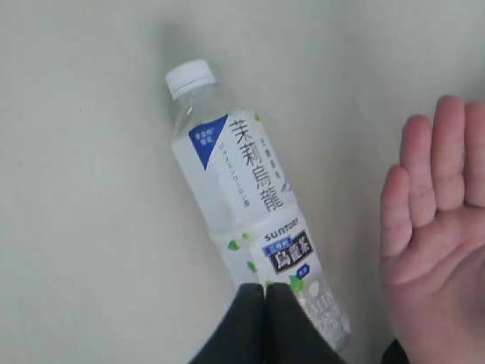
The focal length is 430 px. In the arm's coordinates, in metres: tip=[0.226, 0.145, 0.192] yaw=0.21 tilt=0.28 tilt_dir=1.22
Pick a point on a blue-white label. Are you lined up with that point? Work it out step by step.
Blue-white label: pixel (251, 198)
Spot straight below the gripper: (223, 219)
Error right in the image ≈ 0.017 m
Error up in the image ≈ 0.013 m
Image right, in the arm's axes = (cos(yaw), sin(yaw)) = (cos(0.21), sin(0.21)) = (0.978, 0.208)
Image up, in the arm's axes = (-sin(yaw), cos(yaw)) = (-0.208, 0.978)
Move = error right × image right + error up × image up = 0.017 × (0.978, 0.208) + 0.013 × (-0.208, 0.978) = (0.014, 0.016) m
Target = tip + move = (0.226, 0.145) + (0.014, 0.016) = (0.240, 0.161) m
Length of the move = √(0.014² + 0.016²) = 0.021 m
Lined up (within 0.02 m)? 0.021 ≥ 0.02, so no
